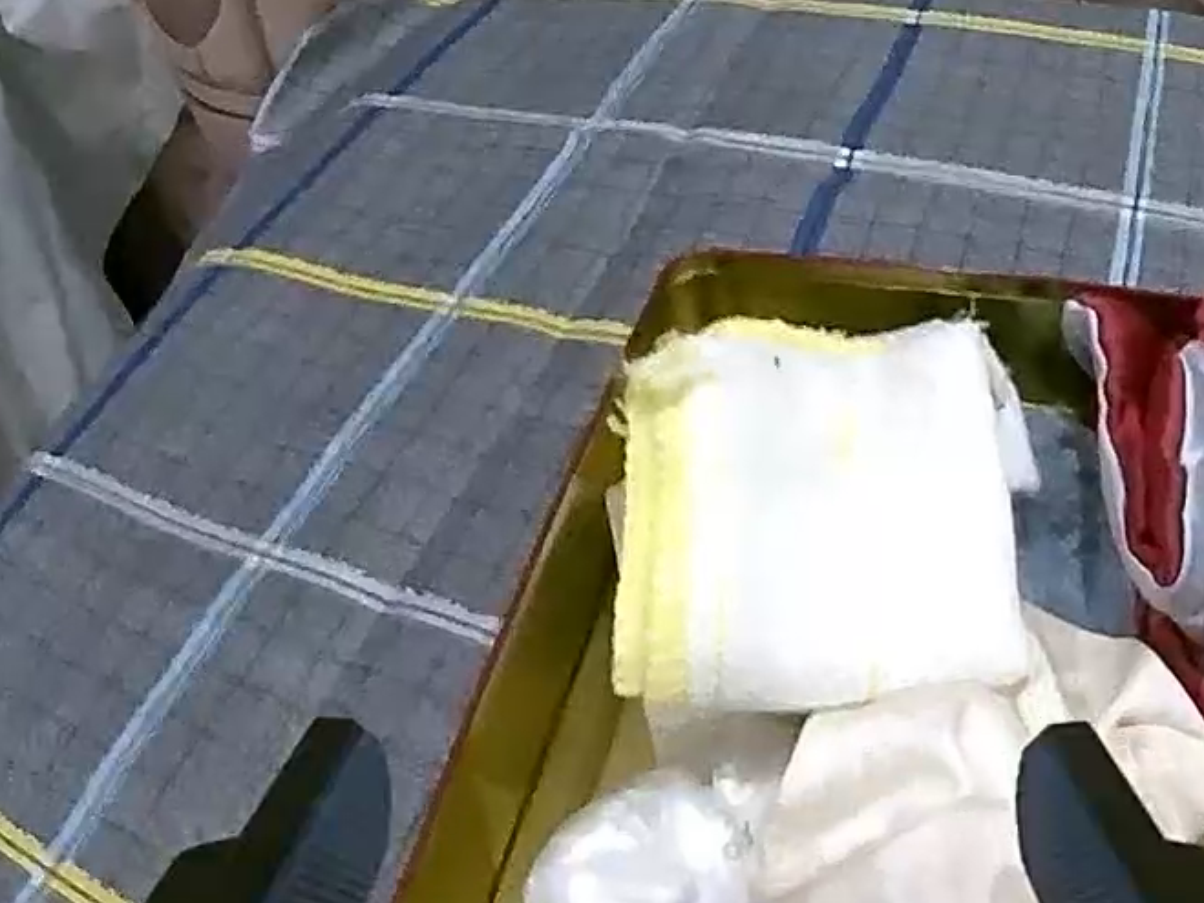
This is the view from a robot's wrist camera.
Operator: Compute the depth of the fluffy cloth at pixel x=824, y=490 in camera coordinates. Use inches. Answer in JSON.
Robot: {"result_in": 7.6}
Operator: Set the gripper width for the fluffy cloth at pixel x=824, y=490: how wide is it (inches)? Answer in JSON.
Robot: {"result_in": 2.7}
